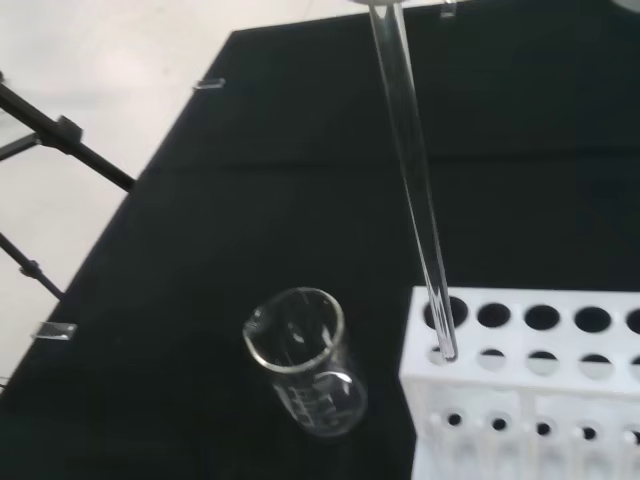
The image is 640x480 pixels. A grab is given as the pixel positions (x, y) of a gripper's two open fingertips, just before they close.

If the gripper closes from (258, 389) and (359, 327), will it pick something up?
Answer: Yes

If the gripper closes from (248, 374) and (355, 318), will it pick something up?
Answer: Yes

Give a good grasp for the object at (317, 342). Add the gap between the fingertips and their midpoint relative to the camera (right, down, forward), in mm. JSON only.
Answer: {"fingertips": [[246, 378], [360, 320]], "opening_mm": 90, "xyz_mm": [-13, 77, 432]}

